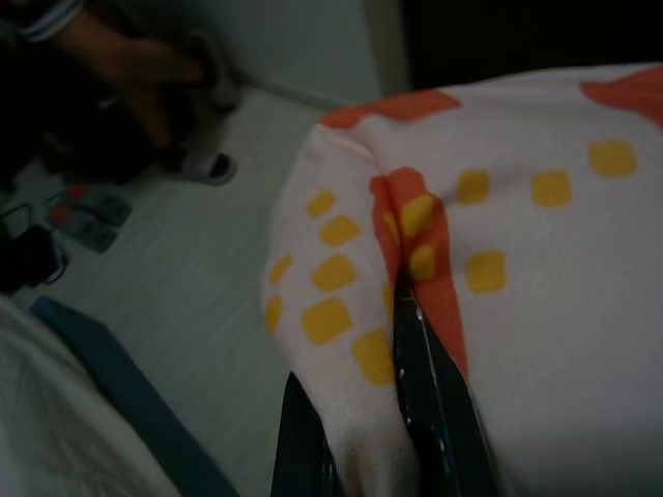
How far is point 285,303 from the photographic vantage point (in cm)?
8.3

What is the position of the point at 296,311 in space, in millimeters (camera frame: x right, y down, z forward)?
(-7, 12, 79)

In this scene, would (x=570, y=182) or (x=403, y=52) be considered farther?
(x=403, y=52)

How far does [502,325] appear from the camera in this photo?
0.267ft

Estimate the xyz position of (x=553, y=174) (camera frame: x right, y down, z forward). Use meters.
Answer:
(0.047, -0.016, 0.090)

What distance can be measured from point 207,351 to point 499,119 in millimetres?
879

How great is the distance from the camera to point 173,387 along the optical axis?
86.8cm

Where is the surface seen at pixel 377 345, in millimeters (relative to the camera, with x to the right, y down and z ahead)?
(7, 17, 72)

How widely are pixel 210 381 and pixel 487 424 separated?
86.8 centimetres

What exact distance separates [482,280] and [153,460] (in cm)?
73.6

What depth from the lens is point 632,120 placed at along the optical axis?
93 mm

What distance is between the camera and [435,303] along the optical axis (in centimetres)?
8.9

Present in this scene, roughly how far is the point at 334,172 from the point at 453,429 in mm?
68

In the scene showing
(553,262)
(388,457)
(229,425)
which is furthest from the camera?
(229,425)

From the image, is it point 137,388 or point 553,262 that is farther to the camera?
point 137,388

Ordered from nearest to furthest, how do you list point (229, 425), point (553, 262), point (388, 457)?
1. point (388, 457)
2. point (553, 262)
3. point (229, 425)

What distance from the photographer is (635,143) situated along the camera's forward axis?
8.7 centimetres

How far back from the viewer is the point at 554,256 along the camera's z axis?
8.2 centimetres

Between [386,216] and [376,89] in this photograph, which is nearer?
[386,216]

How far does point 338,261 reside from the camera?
85mm

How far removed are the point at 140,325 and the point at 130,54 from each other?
24.03 inches

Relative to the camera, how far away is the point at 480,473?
0.198 ft

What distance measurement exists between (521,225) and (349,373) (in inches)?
1.92
